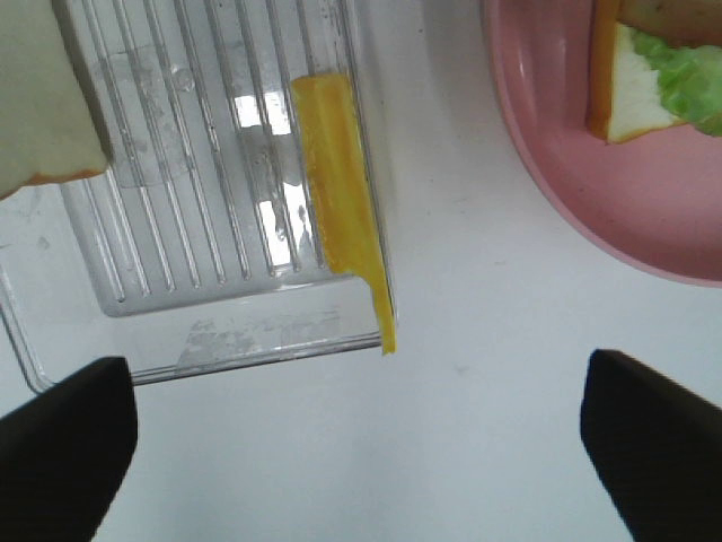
[INFO] required lateral move for the sandwich located at [656, 61]: Right.
[INFO] fingertips nearer the bread slice located at [49, 136] or the plate located at [643, 198]: The bread slice.
[INFO] remaining stroke from the fingertips to the sandwich located at [656, 61]: 10.0 cm.
[INFO] the sandwich located at [656, 61] vertical displacement from end effector boresight, wrist camera: Up: 6.3 cm.
